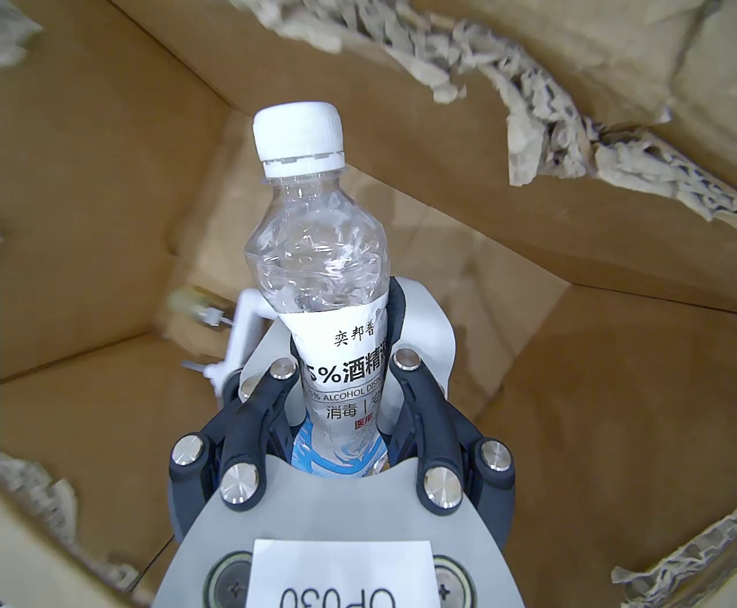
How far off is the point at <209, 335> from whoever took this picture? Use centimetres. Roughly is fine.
25
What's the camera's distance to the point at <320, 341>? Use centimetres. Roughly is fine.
9
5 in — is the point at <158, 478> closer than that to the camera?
no
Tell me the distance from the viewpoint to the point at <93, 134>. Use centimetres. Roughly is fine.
14
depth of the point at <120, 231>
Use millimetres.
184
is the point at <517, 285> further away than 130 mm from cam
yes
